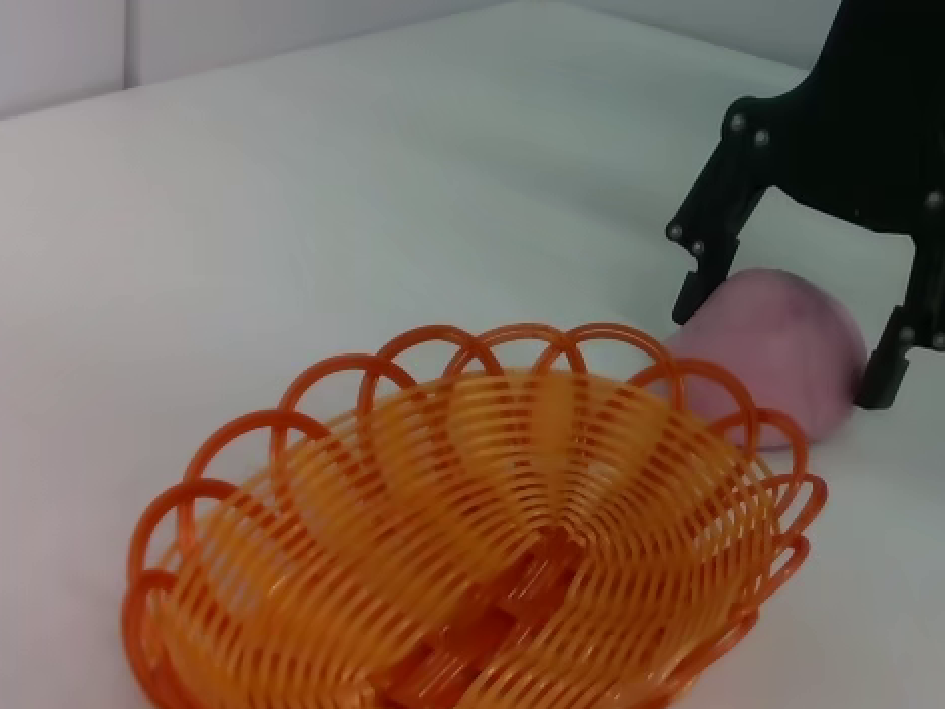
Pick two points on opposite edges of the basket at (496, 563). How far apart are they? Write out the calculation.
Real span: about 13.7 cm
Opposite edges: (133, 544), (807, 544)
Apparent span = 807 - 133 = 674 px
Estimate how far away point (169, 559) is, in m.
0.244
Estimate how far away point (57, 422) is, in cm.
32.4
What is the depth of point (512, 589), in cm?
28.9
